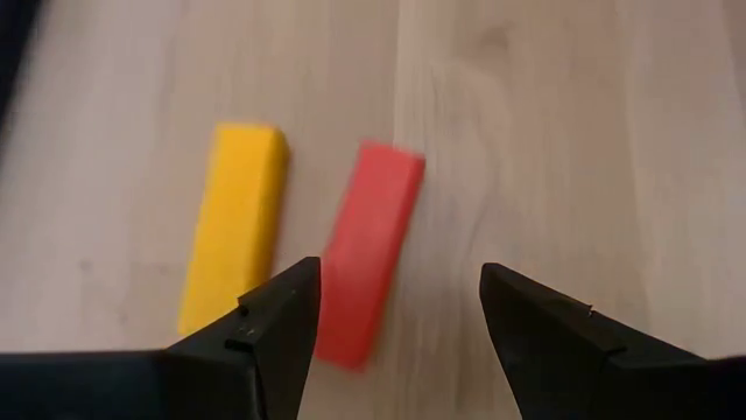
1. In this wrist-camera shot, is the yellow block at 233,238 to the right or the left of the red block at 367,252?
a. left b. right
a
2. i'm wondering: would 30 mm forward take the fingertips past the red block at 367,252?
a. Yes b. No
a
